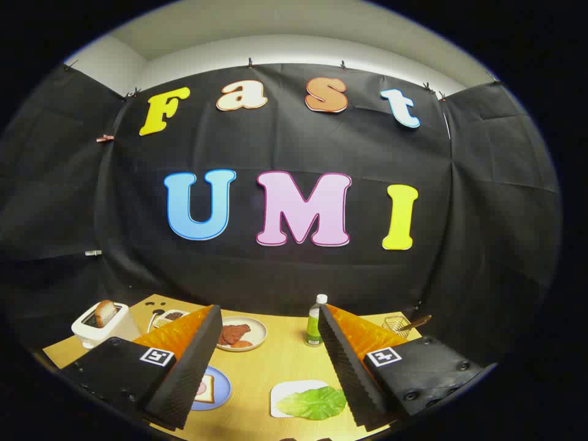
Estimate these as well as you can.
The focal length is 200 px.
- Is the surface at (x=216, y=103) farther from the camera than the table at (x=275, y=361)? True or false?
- true
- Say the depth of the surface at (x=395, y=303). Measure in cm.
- 79.1 centimeters
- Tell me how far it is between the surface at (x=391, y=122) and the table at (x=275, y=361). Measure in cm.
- 113.9 centimeters
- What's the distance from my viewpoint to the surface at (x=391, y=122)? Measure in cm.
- 74.3 centimeters
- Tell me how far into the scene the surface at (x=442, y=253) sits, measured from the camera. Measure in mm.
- 775 millimeters
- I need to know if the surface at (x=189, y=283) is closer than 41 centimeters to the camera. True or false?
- false
